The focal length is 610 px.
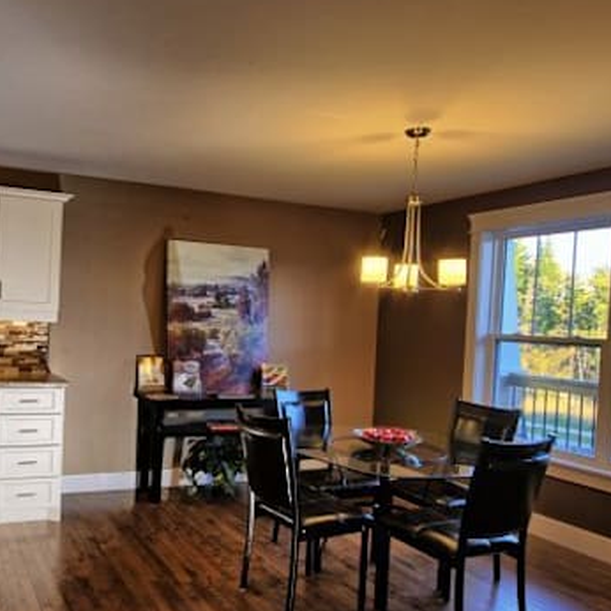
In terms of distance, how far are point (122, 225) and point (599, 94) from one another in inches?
124

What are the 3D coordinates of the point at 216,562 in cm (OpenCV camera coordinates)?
(-52, 146, 344)

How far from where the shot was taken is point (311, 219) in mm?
5682

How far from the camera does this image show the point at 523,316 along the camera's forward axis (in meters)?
4.94

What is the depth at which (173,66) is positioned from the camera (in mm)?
2463

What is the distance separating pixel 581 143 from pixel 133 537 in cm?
340

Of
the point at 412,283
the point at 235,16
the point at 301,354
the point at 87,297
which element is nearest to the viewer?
the point at 235,16

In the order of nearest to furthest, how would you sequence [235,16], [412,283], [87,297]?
[235,16]
[412,283]
[87,297]

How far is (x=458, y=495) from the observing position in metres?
3.85

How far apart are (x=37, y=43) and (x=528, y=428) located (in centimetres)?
414

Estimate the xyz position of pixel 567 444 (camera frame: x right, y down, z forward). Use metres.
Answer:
(1.66, 0.93, 4.59)

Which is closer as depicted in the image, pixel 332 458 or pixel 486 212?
pixel 332 458

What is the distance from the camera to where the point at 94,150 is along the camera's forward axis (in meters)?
3.72

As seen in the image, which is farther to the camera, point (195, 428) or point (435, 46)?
point (195, 428)

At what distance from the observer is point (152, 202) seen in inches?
189

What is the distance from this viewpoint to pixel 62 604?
2.68 meters

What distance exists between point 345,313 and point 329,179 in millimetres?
1661

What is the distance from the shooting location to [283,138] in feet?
11.6

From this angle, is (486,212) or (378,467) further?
(486,212)

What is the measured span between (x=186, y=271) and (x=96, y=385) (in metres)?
1.17

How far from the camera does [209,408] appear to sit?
4.78 metres

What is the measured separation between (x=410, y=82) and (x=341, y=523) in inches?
80.4

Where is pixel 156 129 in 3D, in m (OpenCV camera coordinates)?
(-0.84, -0.97, 3.30)
